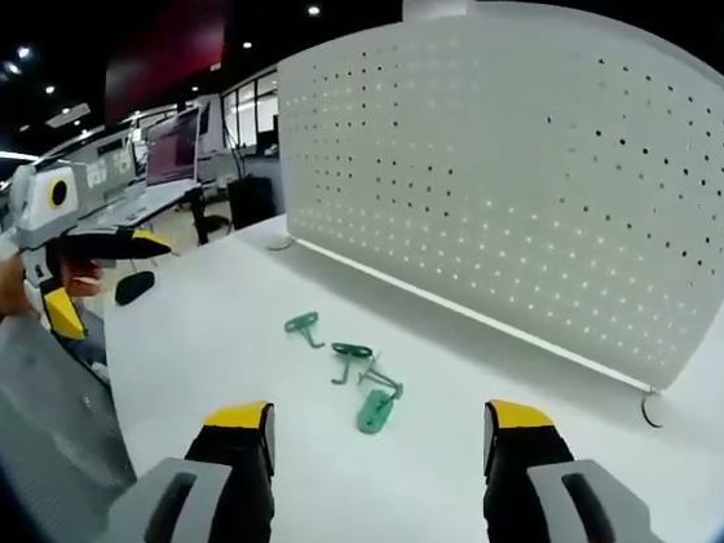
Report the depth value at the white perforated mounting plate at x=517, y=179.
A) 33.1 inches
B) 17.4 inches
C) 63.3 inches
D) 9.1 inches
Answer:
D)
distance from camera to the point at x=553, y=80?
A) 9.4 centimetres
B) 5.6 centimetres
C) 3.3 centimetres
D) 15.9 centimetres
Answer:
D)
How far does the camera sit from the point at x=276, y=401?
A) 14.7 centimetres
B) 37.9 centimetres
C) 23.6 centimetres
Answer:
C)
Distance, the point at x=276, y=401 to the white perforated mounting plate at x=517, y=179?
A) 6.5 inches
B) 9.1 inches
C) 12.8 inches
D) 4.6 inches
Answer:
C)
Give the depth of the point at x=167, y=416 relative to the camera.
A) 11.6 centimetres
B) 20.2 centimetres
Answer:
B)
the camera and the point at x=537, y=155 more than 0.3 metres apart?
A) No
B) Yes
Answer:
A)
